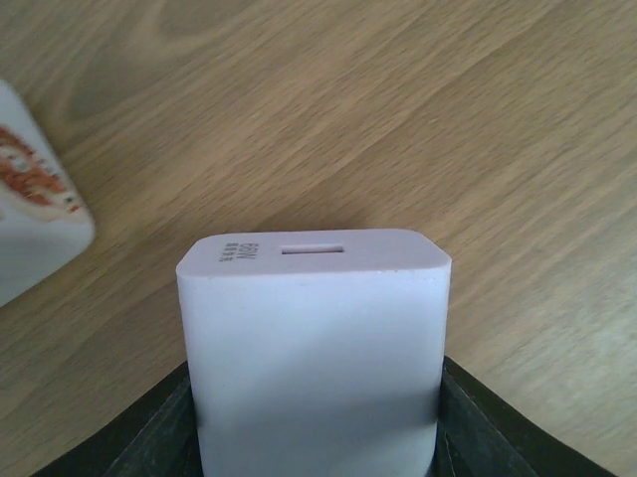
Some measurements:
Operator: Estimate how far point (371, 425) lies from point (123, 298) in the physical scene.
Robot: That's roughly 3.1 in.
Operator: Tell me whether point (347, 457) is closer to the camera than point (123, 298). Answer yes or no.
Robot: yes
Operator: Determine whether point (371, 425) is located at a distance greater than 2 in from the camera. Answer yes or no.
Robot: yes
Operator: Depth check: is point (72, 55) in front of point (552, 455) from the camera's point of view? Answer yes or no.
Robot: no
Operator: Could you tell me how far apart point (72, 55) and point (552, 455) really are?
Robot: Best guess: 5.8 in.
Operator: what is distance between point (347, 457) and point (209, 47)
Robot: About 4.3 in apart.
